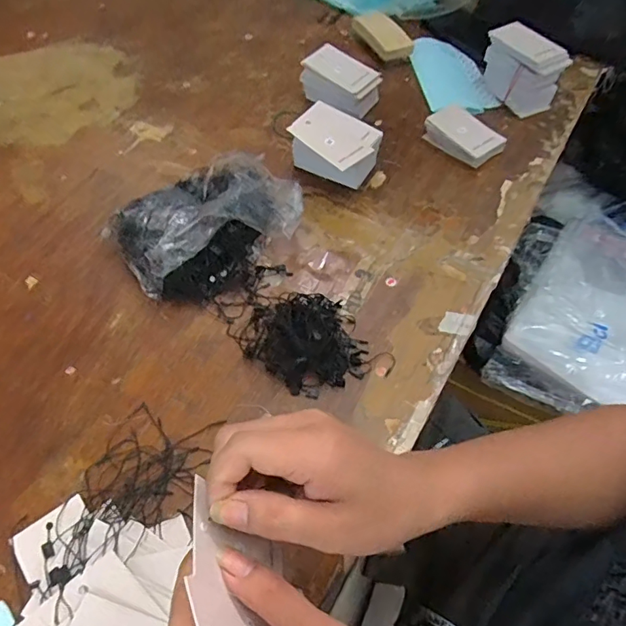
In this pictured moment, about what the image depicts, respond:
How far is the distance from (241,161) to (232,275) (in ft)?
0.41

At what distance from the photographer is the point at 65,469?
1.151ft

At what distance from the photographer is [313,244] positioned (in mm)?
491

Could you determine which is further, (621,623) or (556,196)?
(556,196)

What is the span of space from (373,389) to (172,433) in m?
0.17

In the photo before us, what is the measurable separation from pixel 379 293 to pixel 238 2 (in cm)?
58.9

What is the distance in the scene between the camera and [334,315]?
1.412 feet

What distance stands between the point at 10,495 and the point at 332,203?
0.40m

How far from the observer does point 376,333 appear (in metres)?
0.43

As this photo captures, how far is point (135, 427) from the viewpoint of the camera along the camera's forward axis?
1.220ft

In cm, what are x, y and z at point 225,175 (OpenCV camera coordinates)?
(-8.5, -13.2, 47.1)

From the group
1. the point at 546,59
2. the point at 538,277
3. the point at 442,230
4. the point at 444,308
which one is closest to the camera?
the point at 444,308

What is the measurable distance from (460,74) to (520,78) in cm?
10.0

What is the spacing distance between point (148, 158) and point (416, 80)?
36.9cm

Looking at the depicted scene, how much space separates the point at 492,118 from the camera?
627 millimetres

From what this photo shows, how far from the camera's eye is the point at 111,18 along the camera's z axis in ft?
2.39

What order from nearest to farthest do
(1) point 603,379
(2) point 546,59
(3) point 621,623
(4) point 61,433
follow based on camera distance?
(3) point 621,623
(4) point 61,433
(2) point 546,59
(1) point 603,379

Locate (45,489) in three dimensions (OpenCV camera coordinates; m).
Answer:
(-0.198, 0.131, 0.342)

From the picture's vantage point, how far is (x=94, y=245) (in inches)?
18.69

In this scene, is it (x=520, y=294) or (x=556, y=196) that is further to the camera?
(x=556, y=196)

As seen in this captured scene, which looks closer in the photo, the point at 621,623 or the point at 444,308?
the point at 621,623

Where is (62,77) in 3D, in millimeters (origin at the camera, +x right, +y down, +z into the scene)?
(-324, -302, 635)

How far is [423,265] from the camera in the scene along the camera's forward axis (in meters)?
0.48
